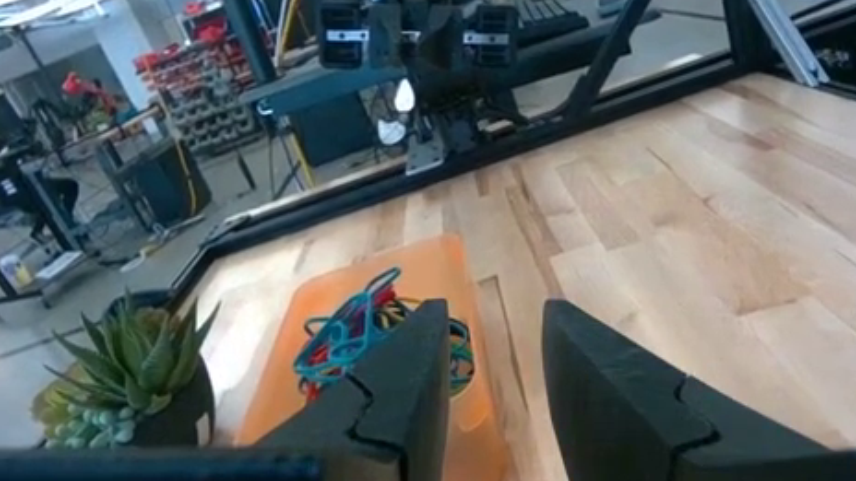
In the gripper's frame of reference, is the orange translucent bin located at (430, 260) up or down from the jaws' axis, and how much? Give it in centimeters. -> Down by 10.4cm
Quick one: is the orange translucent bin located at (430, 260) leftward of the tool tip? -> Yes
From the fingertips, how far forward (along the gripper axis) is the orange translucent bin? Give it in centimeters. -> 26.7cm
